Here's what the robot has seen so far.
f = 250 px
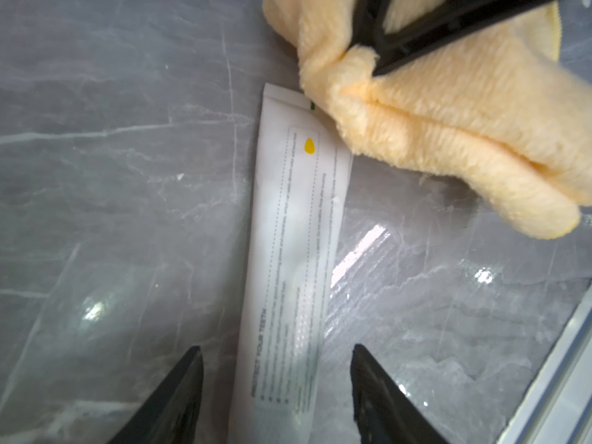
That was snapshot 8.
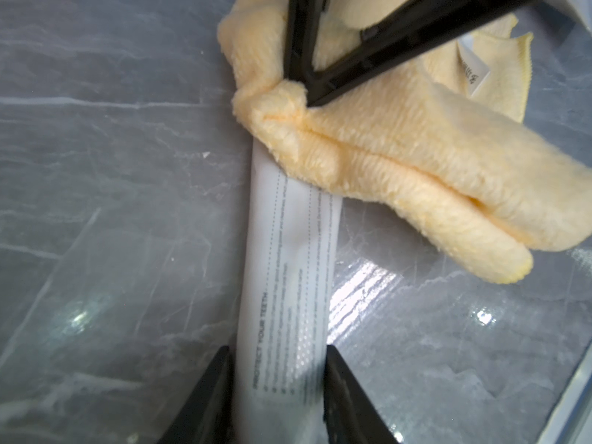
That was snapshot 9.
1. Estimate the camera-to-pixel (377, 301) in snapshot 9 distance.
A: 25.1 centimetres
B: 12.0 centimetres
B
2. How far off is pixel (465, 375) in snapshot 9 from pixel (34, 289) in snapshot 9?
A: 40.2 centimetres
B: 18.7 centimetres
B
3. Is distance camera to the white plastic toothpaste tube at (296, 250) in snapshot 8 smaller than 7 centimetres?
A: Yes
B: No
B
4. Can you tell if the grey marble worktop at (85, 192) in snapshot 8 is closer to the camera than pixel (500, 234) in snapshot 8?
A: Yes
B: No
A
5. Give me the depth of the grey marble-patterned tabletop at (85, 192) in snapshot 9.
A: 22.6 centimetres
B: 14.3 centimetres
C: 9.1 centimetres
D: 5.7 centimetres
C
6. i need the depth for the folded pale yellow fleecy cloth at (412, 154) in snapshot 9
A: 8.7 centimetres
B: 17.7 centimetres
A
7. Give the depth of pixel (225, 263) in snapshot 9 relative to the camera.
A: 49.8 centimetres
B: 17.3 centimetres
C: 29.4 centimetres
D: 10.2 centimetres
D
